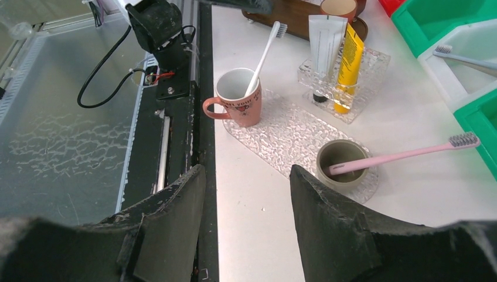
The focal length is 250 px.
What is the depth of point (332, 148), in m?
0.350
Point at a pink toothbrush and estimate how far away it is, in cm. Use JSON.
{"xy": [463, 141], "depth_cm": 23.3}
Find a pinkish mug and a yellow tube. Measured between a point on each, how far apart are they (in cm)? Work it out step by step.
Pinkish mug: pixel (242, 107), depth ~ 38.1 cm
Yellow tube: pixel (354, 44), depth ~ 31.5 cm
Gap in the image plane ~ 15.9 cm
Depth gap = 38.1 - 31.5 = 6.6 cm
Total distance = sqrt(gap in the image plane**2 + depth gap**2) = sqrt(15.9**2 + 6.6**2) = 17.2 cm
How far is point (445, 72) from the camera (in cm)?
39.0
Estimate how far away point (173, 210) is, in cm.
8.5
